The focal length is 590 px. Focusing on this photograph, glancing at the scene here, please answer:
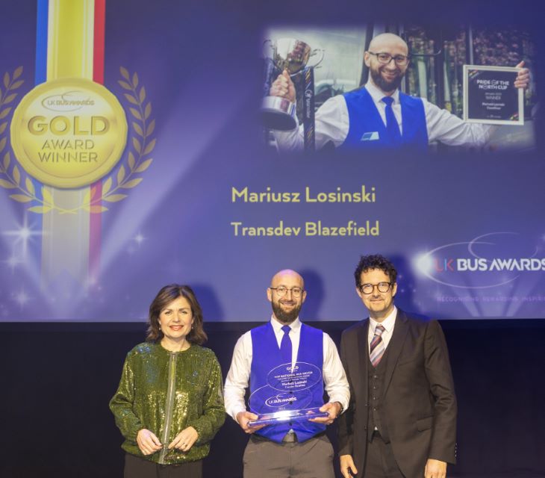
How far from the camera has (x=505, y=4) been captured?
13.2 ft

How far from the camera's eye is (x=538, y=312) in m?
3.80

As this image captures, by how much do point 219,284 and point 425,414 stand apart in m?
1.67

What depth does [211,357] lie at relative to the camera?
2555mm

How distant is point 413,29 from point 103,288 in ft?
8.64

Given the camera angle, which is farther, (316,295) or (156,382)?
(316,295)

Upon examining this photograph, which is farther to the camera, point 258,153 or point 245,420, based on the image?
point 258,153

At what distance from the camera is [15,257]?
3721 millimetres

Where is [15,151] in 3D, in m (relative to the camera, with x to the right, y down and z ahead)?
(-1.65, -0.56, 3.81)

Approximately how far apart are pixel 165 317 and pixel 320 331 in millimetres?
699

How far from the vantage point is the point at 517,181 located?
153 inches

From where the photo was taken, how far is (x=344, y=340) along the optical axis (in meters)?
2.66

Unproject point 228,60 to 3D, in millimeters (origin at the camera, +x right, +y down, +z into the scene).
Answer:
(-292, -1174, 3891)

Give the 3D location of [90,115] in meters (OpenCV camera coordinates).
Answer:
(-1.18, -0.80, 3.85)

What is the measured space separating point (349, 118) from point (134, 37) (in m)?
1.51

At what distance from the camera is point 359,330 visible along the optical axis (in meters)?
2.64

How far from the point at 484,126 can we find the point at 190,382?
2.62 m

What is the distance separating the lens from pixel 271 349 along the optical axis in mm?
2604

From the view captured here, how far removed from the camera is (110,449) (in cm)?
387

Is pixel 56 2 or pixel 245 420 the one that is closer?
pixel 245 420

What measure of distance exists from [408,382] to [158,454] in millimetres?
1060
